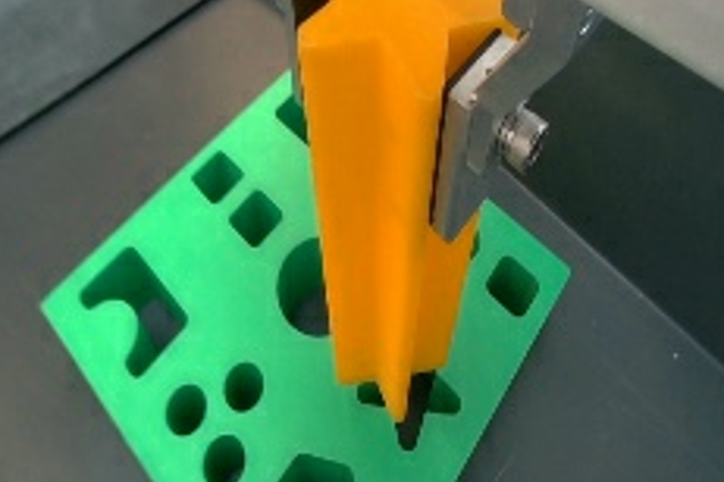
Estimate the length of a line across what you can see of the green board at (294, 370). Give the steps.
Physical size ≈ 23.5 cm
Edge pixels: (101, 248), (459, 474)
Apparent size = √((459 - 101)² + (474 - 248)²) = 423 px
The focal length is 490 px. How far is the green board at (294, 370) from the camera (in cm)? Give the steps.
Distance from the camera = focal length · physical size / apparent size = 490 · 23.5 / 423 = 27.2 cm
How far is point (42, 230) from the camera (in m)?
0.369
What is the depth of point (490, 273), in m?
0.301
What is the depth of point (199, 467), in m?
0.249
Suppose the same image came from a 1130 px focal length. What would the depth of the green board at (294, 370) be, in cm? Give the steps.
Distance from the camera = focal length · physical size / apparent size = 1130 · 23.5 / 423 = 62.8 cm
